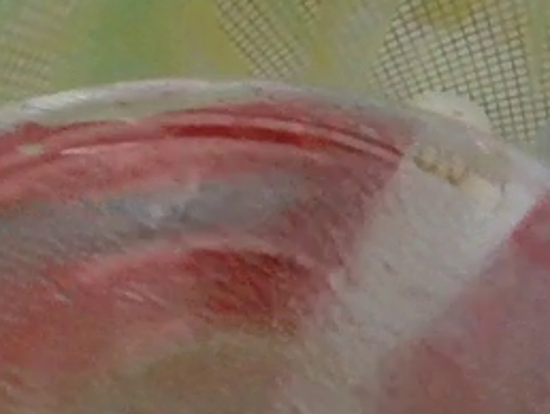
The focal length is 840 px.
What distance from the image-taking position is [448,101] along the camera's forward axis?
0.252m

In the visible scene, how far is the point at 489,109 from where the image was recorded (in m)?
0.250

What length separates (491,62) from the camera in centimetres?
23.9

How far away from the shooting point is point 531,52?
0.233 metres

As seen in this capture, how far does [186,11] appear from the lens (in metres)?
0.200

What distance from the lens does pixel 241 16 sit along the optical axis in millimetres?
213

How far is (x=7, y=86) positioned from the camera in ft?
0.557

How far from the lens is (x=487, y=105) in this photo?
25.0cm
